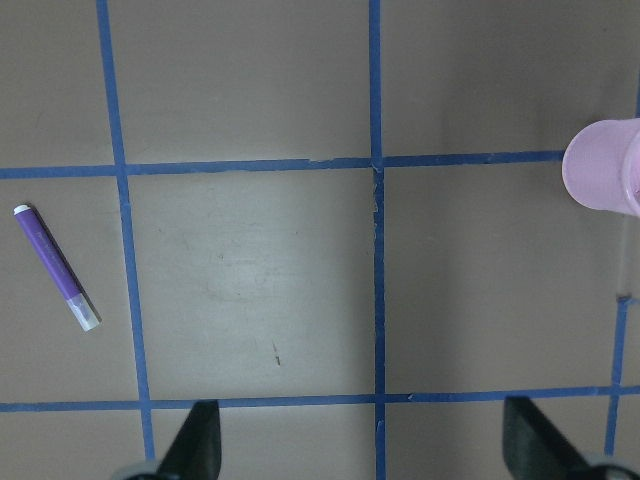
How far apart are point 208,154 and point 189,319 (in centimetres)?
16.3

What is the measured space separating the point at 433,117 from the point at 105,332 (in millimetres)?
380

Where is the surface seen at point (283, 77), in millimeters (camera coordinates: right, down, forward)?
(-35, -148, 418)

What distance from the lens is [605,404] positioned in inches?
18.74

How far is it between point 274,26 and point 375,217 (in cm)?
19.4

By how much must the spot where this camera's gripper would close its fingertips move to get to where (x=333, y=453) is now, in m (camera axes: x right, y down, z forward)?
(-0.001, 0.165, 0.326)

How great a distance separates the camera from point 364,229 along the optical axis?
0.443 m

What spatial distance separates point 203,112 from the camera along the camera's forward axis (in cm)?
42.4

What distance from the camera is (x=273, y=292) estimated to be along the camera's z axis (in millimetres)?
455

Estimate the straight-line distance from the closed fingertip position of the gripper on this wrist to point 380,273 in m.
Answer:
0.295

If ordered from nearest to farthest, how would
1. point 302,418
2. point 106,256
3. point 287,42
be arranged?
point 287,42 → point 106,256 → point 302,418

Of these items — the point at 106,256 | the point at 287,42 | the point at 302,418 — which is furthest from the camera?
the point at 302,418

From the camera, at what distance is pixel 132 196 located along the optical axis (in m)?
0.438

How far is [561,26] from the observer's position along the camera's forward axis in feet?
1.345

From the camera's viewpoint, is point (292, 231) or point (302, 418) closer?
point (292, 231)

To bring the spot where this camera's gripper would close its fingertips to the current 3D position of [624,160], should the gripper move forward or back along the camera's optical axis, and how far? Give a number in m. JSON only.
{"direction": "forward", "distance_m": 0.175}

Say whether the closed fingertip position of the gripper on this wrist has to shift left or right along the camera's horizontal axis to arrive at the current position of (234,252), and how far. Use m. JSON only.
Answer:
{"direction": "left", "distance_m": 0.098}

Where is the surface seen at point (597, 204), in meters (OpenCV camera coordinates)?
(0.235, -0.032, 0.396)

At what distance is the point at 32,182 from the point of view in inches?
17.17

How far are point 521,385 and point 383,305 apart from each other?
166 millimetres

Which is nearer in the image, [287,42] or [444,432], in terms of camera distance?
[287,42]

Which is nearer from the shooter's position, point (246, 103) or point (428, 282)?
point (246, 103)

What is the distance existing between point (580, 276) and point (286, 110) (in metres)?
0.324

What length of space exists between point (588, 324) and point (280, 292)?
0.307 m

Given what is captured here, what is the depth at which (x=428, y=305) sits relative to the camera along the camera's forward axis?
457mm

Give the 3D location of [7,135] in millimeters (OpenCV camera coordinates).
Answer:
(-292, -99, 428)

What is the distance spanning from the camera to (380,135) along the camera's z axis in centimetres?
42.7
